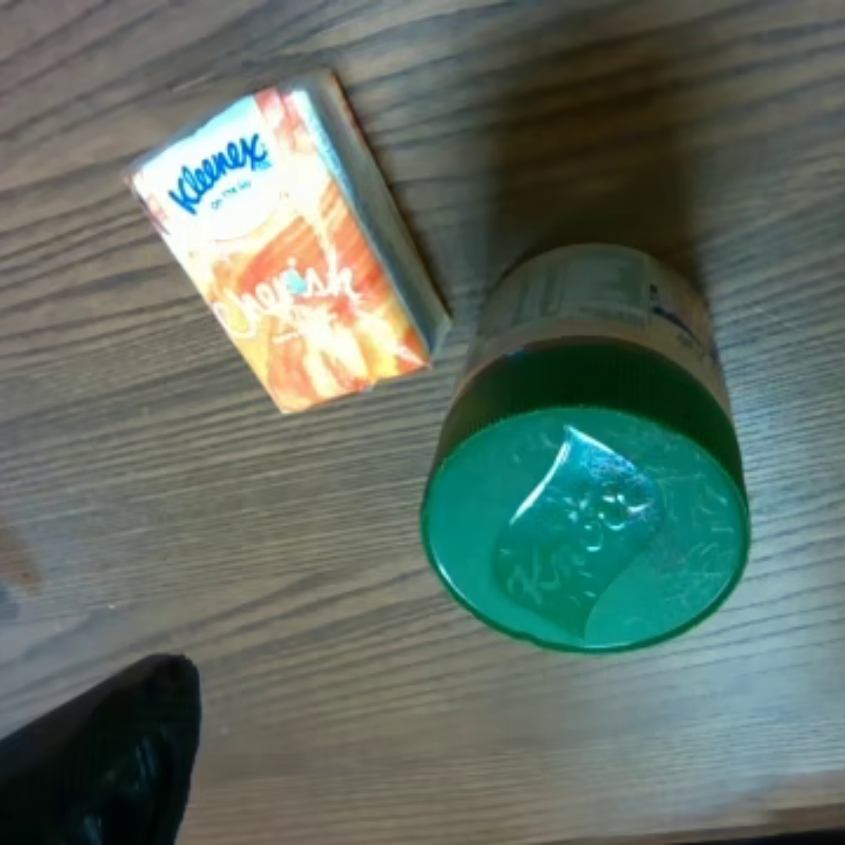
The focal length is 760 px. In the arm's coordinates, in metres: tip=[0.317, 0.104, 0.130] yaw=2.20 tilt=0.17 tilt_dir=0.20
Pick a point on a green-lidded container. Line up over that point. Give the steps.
Green-lidded container: at (585, 517)
Going straight down, the gripper lands at: (558, 444)
Error right in the picture ≈ 0.006 m
Error up in the picture ≈ -0.016 m
Picture right, in the arm's axes = (cos(yaw), sin(yaw)) = (cos(2.20), sin(2.20)) = (-0.589, 0.808)
Picture up, in the arm's axes = (-sin(yaw), cos(yaw)) = (-0.808, -0.589)
Move = error right * picture right + error up * picture up = 0.006 * (-0.589, 0.808) + (-0.016) * (-0.808, -0.589) = (0.009, 0.014) m
Goal = tip + move = (0.317, 0.104) + (0.009, 0.014) = (0.326, 0.118) m
Distance to move = sqrt(0.009^2 + 0.014^2) = 0.017 m
Lined up already (within 0.02 m)? 0.017 < 0.02, so yes
